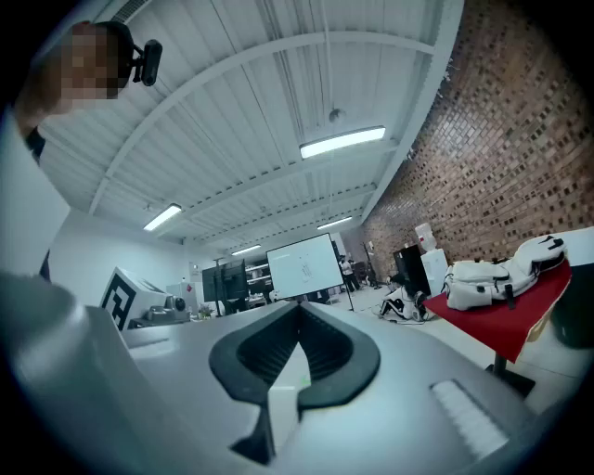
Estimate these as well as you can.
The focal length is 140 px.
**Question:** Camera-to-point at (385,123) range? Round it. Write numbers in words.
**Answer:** Six feet

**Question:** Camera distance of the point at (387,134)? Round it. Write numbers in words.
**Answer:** Six feet

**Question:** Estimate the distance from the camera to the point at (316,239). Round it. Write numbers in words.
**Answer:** Eight feet

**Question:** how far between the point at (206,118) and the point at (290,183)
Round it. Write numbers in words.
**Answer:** Six feet

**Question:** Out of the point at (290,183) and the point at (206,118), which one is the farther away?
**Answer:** The point at (290,183)

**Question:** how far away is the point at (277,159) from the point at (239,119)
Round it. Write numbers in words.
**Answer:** Three feet

